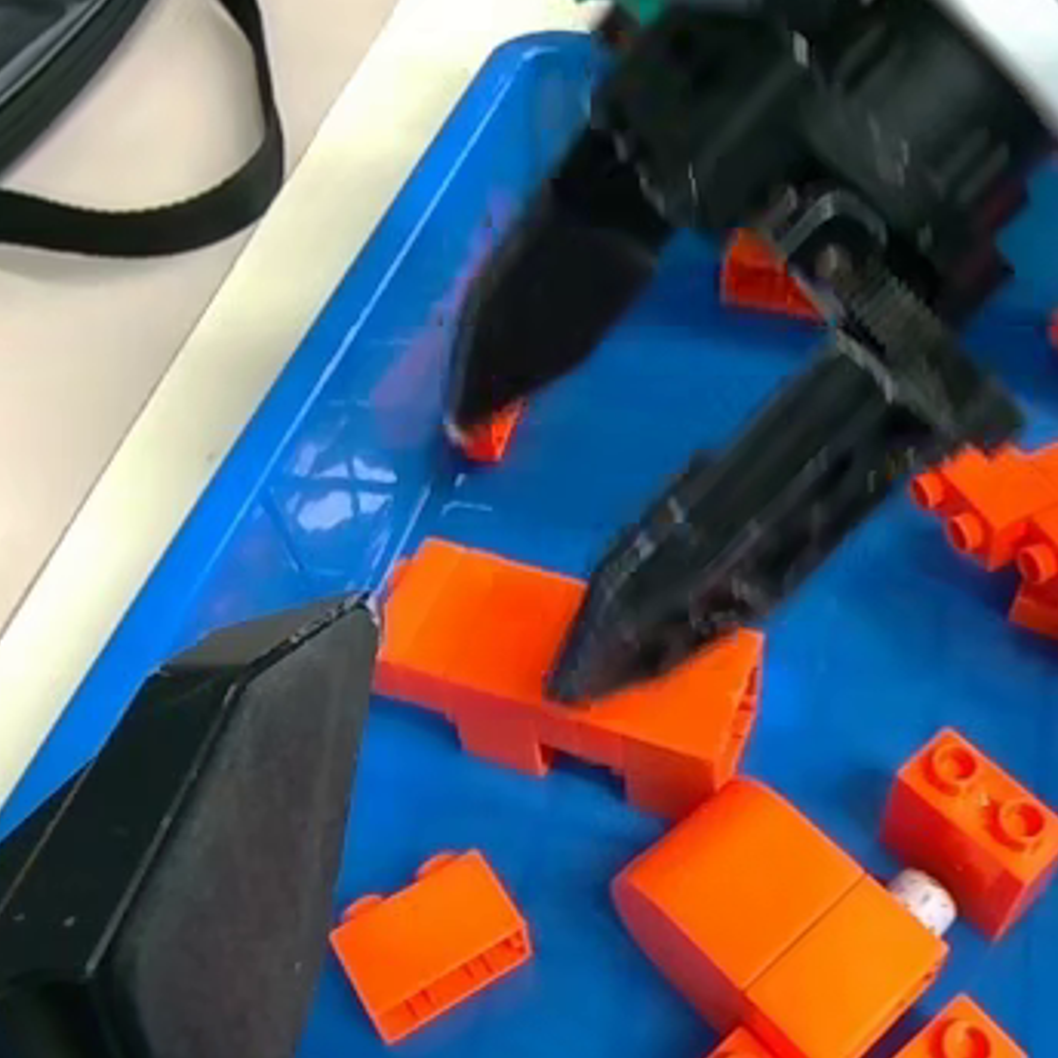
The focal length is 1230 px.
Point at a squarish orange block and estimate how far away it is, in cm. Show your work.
Location: (425, 948)
Endpoints: (353, 986), (505, 892)
Span in pixels = √((505 − 353)² + (986 − 892)²) = 179 px
Actual span ≈ 2.9 cm
Depth = focal length × actual span ÷ span in pixels = 1230 × 2.9 ÷ 179 = 19.9 cm
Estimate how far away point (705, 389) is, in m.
0.308
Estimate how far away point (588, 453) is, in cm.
29.3
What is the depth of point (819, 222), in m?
0.173
